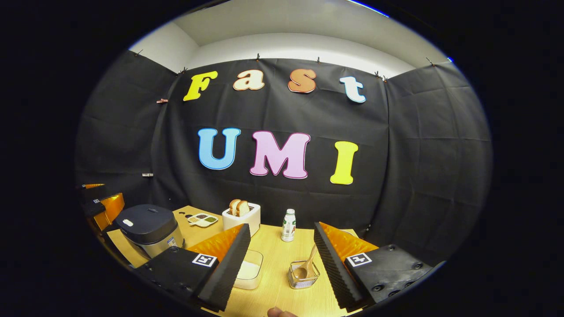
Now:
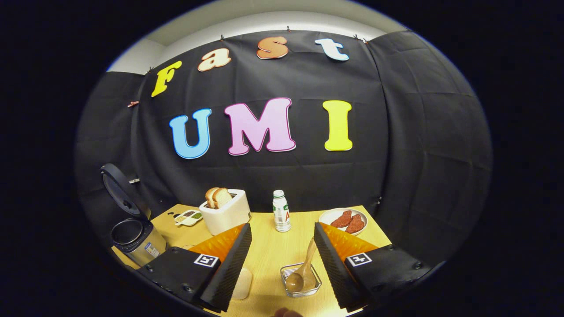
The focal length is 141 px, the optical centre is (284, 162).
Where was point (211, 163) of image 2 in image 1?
[231, 176]
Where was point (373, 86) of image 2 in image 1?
[381, 129]
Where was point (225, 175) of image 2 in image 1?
[241, 189]
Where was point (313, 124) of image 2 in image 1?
[324, 160]
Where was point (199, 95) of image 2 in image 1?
[231, 114]
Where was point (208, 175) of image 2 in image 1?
[225, 186]
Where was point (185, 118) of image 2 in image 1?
[214, 131]
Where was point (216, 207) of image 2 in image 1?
[237, 215]
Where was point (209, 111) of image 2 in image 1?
[239, 131]
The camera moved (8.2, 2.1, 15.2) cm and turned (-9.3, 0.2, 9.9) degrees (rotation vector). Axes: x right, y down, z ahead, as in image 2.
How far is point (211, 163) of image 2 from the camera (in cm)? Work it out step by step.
In image 1: (231, 176)
Lens distortion: too large to triangulate
Estimated depth ≈ 72.1 cm
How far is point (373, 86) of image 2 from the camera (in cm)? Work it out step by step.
In image 1: (381, 129)
Lens distortion: too large to triangulate
Estimated depth ≈ 67.0 cm
